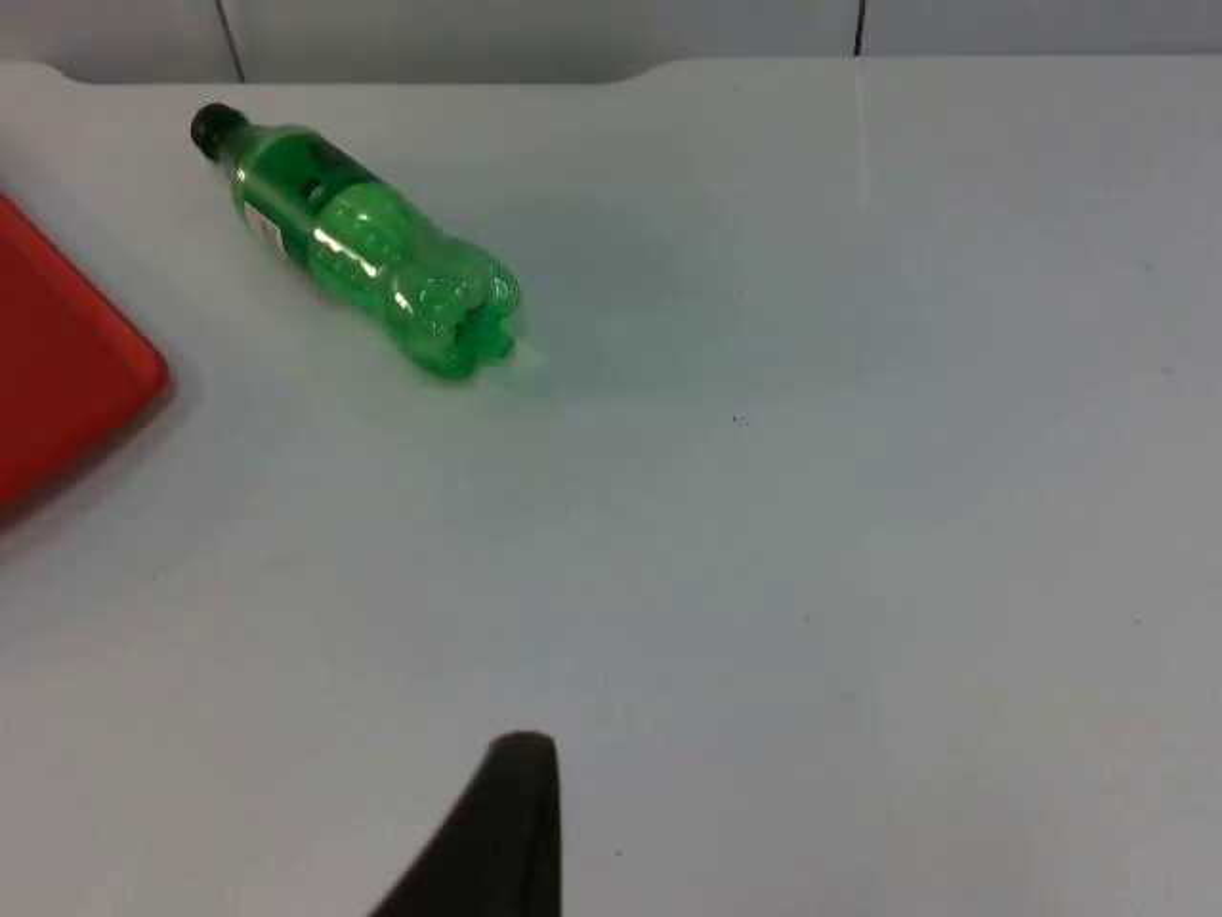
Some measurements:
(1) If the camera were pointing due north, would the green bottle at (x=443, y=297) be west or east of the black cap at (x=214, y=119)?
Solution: East
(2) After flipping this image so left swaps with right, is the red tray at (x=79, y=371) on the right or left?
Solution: Right
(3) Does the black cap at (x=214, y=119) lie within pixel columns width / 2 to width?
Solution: No
